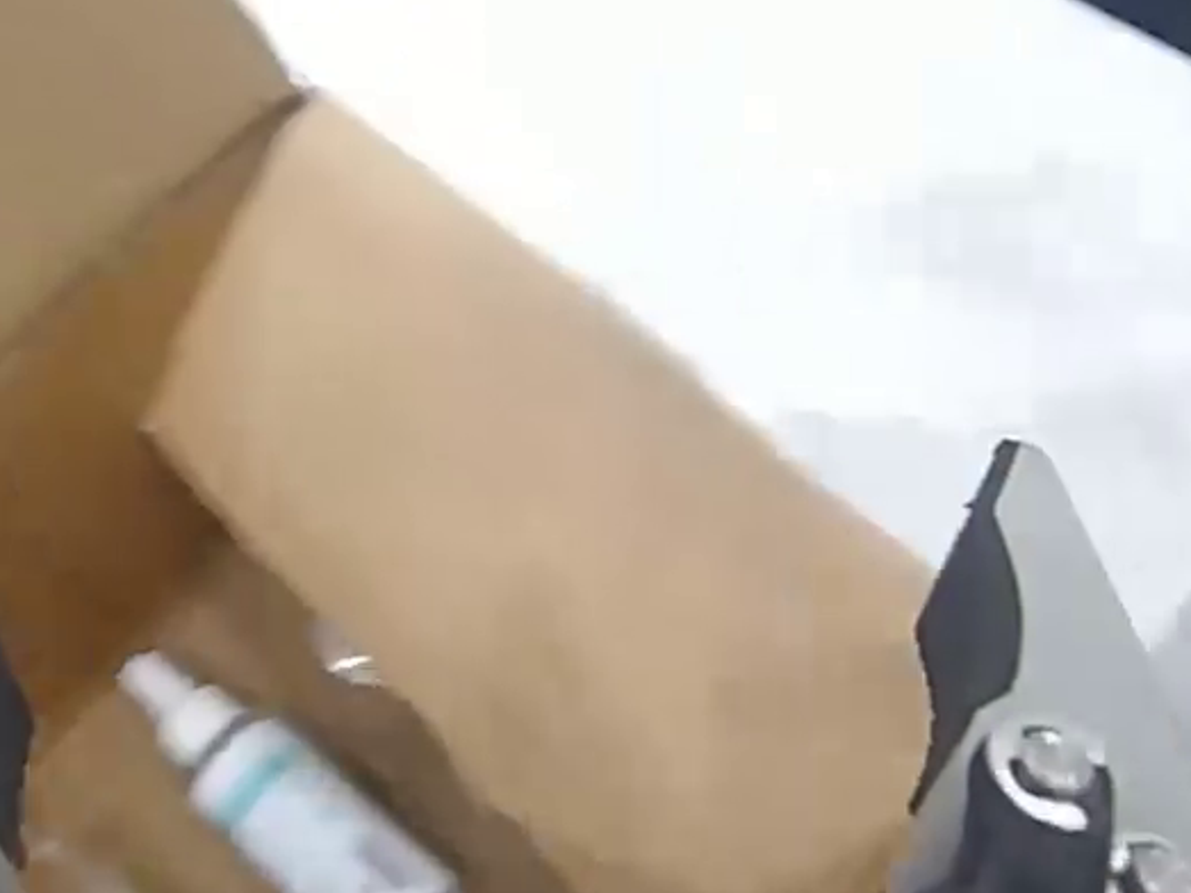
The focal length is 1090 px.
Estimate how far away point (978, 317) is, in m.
0.413
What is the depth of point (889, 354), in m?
0.413
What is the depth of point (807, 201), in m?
0.444
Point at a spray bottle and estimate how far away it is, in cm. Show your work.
Pixel: (306, 814)
Opposite edges: (235, 848), (324, 754)
Apparent size = sqrt((324 - 235)**2 + (848 - 754)**2) = 129 px
True size ~ 4.1 cm
Depth = focal length * true size / apparent size = 1090 * 4.1 / 129 = 34.6 cm
